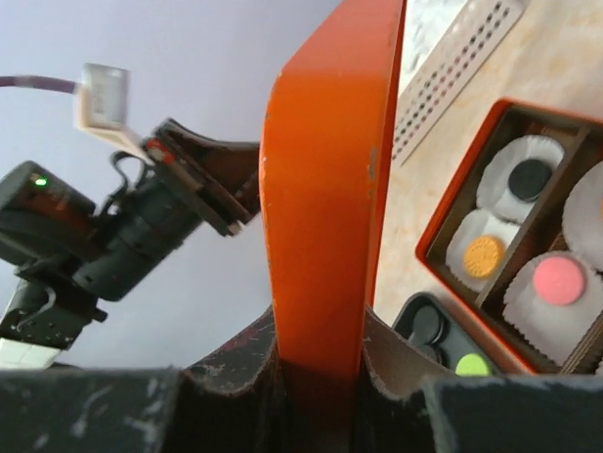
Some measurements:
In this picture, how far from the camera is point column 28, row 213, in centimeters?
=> 29.5cm.
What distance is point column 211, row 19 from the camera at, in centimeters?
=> 67.3cm.
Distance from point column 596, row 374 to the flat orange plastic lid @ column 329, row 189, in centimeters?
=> 34.7cm.
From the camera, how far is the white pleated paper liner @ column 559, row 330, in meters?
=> 0.355m.
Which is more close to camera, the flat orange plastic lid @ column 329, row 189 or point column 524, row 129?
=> The flat orange plastic lid @ column 329, row 189.
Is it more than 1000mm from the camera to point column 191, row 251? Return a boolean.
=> False
